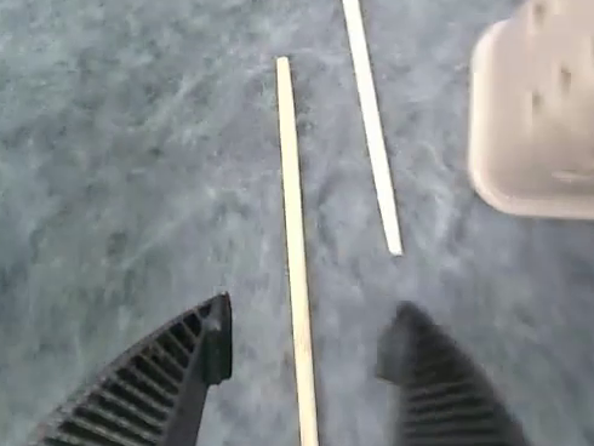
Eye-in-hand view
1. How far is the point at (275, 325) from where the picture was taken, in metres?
I'd say 0.195 m.
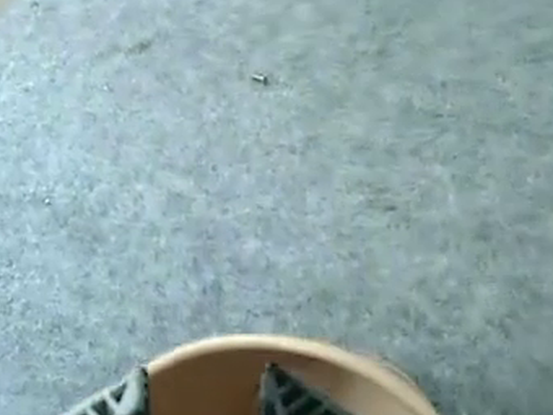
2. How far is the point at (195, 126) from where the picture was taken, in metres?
I'd say 0.286 m.
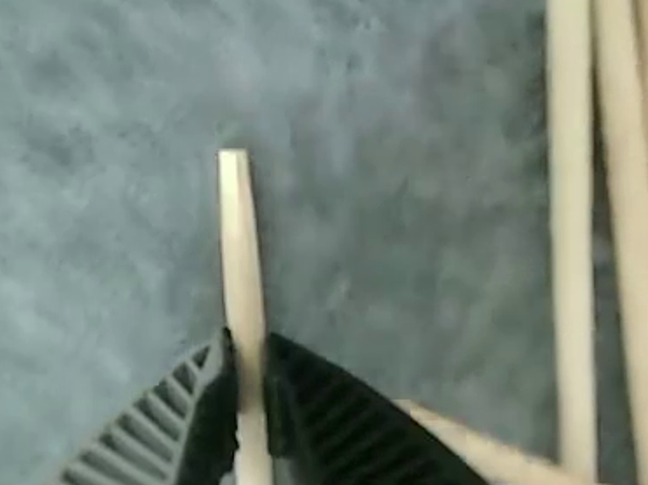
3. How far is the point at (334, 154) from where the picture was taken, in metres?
I'd say 0.115 m.
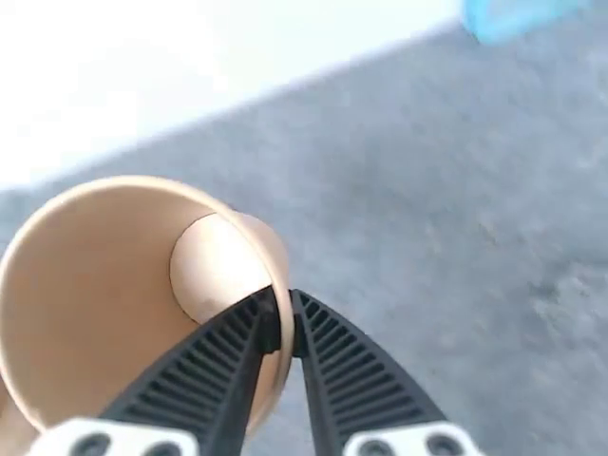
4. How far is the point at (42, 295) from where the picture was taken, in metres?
I'd say 0.140 m.
